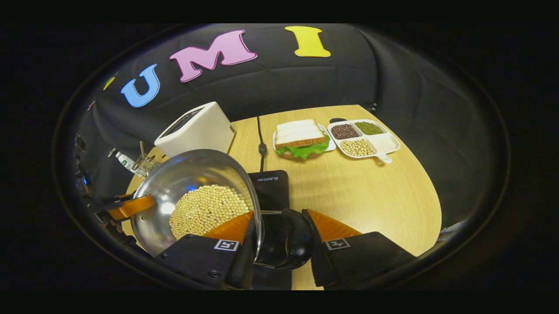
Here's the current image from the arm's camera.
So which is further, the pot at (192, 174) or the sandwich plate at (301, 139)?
The sandwich plate, it's more distant.
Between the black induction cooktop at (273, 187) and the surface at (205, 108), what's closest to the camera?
It's the black induction cooktop at (273, 187).
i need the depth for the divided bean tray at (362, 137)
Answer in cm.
It's 26.5 centimeters away.
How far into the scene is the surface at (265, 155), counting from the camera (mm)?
Somewhere near 300 millimeters.
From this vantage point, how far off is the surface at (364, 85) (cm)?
Around 41.1 centimeters.
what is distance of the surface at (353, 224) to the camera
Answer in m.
Around 0.162 meters.
